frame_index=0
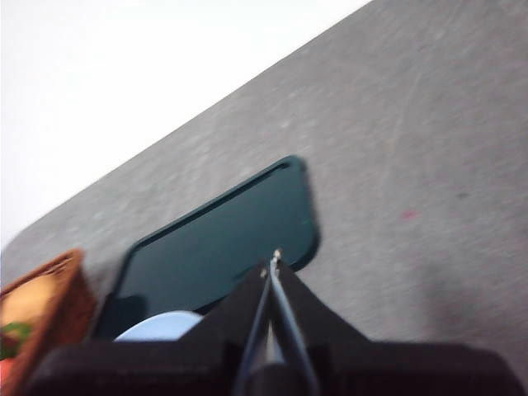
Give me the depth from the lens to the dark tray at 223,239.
37.6 cm
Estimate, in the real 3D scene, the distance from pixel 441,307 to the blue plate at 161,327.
20.9 cm
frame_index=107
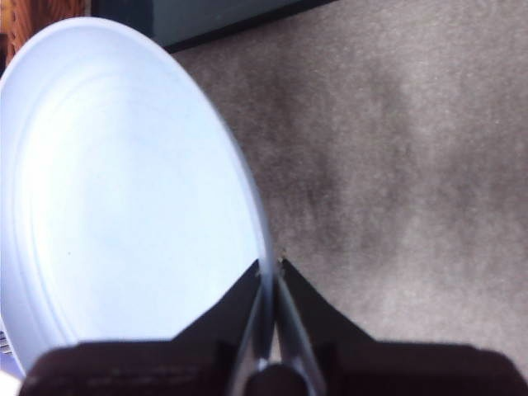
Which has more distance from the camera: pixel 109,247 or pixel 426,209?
pixel 109,247
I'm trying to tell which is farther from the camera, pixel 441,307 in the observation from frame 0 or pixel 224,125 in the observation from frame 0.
pixel 224,125 in the observation from frame 0
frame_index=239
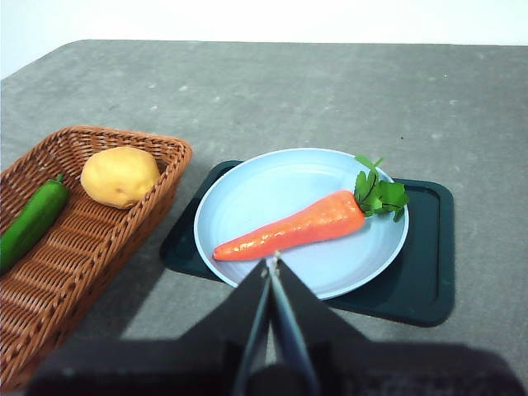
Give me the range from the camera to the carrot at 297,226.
32.7 cm
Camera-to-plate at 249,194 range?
40.1 cm
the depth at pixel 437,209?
36.6 cm
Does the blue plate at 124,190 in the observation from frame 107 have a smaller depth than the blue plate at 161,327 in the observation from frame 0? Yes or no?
yes
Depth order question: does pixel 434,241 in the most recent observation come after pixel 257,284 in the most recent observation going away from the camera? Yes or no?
yes
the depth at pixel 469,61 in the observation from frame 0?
35.8 cm
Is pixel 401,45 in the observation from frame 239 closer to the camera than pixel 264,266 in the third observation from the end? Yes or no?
no
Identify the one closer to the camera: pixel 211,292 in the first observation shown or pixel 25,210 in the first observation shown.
pixel 211,292 in the first observation shown
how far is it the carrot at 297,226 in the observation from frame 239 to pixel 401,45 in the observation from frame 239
49.3 cm
